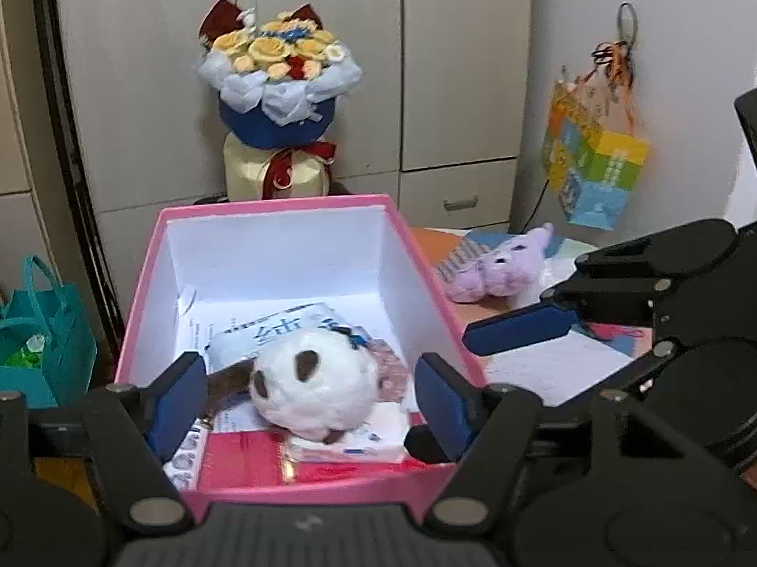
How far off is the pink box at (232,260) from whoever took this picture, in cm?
48.5

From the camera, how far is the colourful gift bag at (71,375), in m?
0.981

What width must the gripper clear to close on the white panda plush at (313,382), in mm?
81

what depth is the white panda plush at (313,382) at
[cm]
30.7

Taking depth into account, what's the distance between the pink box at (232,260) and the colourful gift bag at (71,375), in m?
0.703

